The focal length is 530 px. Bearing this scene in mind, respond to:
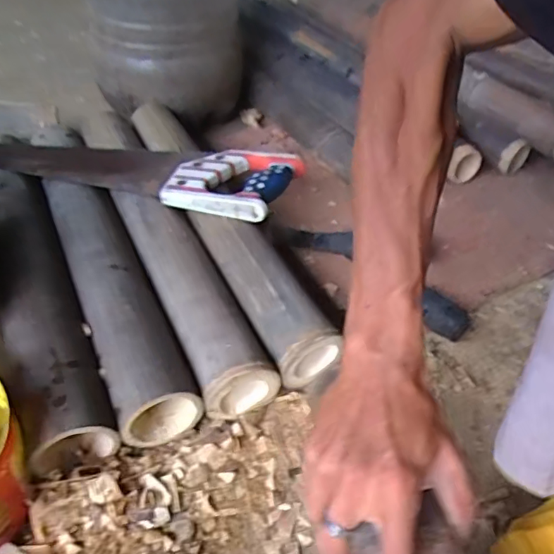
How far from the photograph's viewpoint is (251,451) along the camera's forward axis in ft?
1.589

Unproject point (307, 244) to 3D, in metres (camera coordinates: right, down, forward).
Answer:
(0.039, -0.041, 0.669)

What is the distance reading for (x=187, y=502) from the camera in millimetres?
446

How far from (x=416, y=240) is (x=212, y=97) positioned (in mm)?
624

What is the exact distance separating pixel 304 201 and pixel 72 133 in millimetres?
352

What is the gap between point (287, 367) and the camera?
490 millimetres

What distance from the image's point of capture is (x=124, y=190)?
639 millimetres

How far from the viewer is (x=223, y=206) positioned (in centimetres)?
59.7

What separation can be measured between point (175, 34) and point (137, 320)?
1.637ft

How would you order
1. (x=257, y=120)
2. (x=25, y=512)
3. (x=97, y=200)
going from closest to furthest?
(x=25, y=512), (x=97, y=200), (x=257, y=120)

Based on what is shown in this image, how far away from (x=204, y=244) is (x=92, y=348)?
0.557 feet

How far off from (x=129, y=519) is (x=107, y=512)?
0.060ft

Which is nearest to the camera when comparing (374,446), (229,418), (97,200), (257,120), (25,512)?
(374,446)

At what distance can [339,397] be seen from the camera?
0.332 meters

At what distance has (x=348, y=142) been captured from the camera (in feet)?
2.585

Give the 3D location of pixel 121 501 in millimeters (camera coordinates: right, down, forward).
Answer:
(-126, 182, 430)

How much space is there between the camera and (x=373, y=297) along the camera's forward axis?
33.4 centimetres

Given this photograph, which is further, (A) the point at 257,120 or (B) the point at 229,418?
(A) the point at 257,120

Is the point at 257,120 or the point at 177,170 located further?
the point at 257,120

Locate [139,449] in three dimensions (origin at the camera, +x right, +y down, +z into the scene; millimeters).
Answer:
(-123, 154, 474)

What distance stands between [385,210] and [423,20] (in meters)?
0.115

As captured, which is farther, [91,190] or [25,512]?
[91,190]

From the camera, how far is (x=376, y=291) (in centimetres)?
33.4
